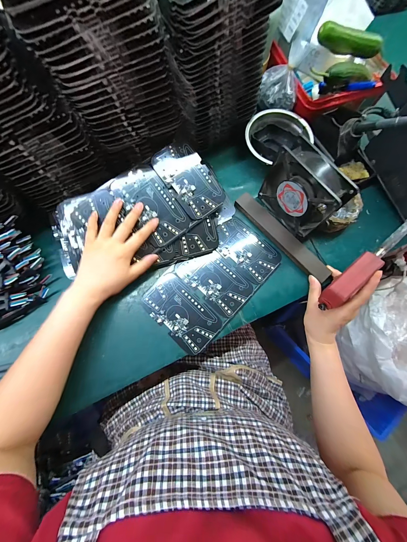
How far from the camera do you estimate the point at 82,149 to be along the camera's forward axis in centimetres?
32.6

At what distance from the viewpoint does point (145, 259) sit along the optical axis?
0.35 meters

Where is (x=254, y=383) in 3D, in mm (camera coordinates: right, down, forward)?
(98, 217, 414)

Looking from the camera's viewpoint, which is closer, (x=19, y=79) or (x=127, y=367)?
(x=19, y=79)

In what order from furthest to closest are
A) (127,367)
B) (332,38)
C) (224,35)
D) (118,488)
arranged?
(332,38), (127,367), (224,35), (118,488)

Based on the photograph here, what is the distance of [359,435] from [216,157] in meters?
0.53

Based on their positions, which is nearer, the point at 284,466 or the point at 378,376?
the point at 284,466

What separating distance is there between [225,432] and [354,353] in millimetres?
632

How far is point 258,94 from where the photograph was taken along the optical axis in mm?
436

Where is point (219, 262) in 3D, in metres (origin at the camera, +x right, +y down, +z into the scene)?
(0.028, -0.015, 0.382)

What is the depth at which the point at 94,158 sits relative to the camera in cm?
34.5

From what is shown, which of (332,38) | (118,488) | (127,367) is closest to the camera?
(118,488)

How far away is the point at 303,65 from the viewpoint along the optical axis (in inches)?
16.99

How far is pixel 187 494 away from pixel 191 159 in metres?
0.43

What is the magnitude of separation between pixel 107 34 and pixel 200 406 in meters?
0.48

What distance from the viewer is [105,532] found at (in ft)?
0.53

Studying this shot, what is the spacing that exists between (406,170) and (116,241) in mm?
505

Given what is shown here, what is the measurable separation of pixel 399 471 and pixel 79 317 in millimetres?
1637

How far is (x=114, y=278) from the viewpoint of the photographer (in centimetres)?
32.7

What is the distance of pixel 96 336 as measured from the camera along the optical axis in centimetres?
34.2

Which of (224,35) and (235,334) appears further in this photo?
(235,334)

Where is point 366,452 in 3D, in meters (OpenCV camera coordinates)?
(0.234, 0.261, 0.308)

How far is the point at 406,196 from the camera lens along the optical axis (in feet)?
1.27
